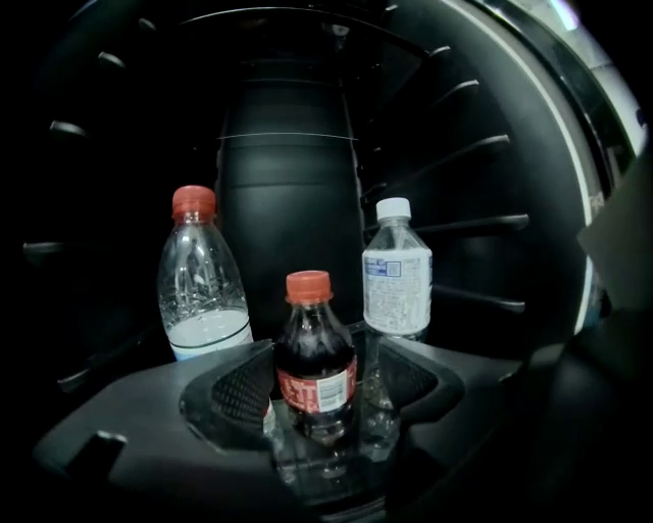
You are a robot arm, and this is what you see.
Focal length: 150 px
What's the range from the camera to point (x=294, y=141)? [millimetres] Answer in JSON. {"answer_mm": 269}
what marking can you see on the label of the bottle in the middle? it has a white patch with a barcode on a red label.
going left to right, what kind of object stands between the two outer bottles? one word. bottle
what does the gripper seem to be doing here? it seems to be reaching toward or grasping a bottle inside a dark space.
